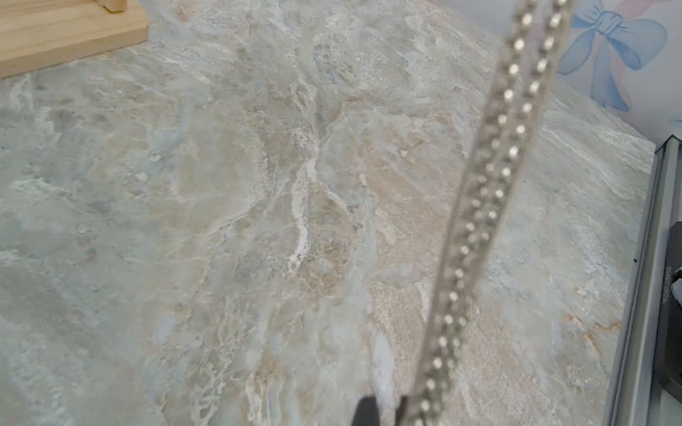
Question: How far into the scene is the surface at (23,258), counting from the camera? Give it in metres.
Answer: 0.240 m

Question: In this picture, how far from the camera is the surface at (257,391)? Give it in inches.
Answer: 9.2 in

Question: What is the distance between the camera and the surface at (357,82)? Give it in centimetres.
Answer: 41.5 cm

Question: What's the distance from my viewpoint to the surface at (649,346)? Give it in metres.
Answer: 0.326 m

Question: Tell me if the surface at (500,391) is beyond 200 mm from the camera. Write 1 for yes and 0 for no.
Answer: 1

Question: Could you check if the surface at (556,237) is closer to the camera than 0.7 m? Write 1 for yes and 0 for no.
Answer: 1

